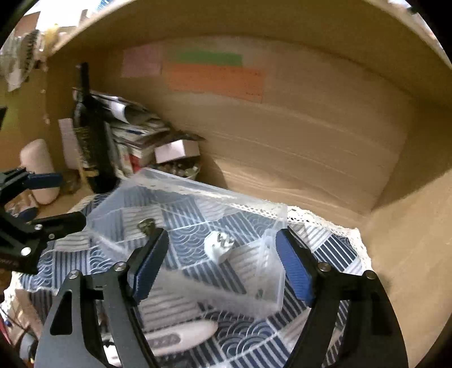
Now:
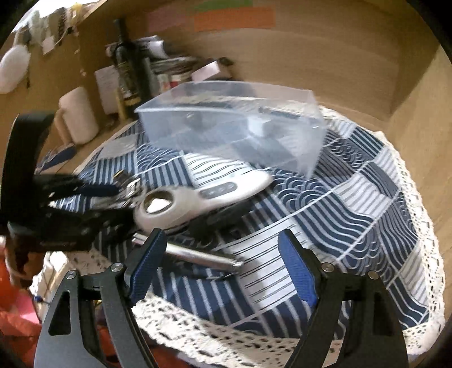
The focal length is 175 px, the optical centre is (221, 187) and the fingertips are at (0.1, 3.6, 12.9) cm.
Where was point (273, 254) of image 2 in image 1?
out of view
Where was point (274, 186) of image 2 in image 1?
[218, 333]
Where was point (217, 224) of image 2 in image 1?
out of view
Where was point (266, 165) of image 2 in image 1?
[214, 305]
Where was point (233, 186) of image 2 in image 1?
[176, 339]
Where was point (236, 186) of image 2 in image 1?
[179, 339]
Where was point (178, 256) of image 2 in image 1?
out of view
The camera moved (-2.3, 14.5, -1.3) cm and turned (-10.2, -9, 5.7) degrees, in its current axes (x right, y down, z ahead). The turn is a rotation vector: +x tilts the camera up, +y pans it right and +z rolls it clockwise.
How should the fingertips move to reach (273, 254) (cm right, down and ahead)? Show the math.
In image 1: out of view, so can't triangulate
Depth ≈ 14.1 cm
Right of the camera ≈ 4.6 cm
Down from the camera ≈ 5.9 cm
Offset = (right, down, depth) − fingertips = (4.6, 5.9, 14.1) − (0.1, 3.6, 12.9) = (4.5, 2.3, 1.2) cm
Between the fingers? no
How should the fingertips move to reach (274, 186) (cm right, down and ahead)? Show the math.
In image 1: (218, 333)
Lens distortion: too large to triangulate
Depth ≈ 19.7 cm
Right of the camera = (x − centre x) × depth ÷ focal length = (274 − 221) × 19.7 ÷ 175 = 6.0 cm
Down from the camera = (y − centre y) × depth ÷ focal length = (186 − 187) × 19.7 ÷ 175 = -0.1 cm
Offset = (right, down, depth) − fingertips = (6.0, -0.1, 19.7) − (0.1, 3.6, 12.9) = (5.9, -3.7, 6.8) cm
Between the fingers? no
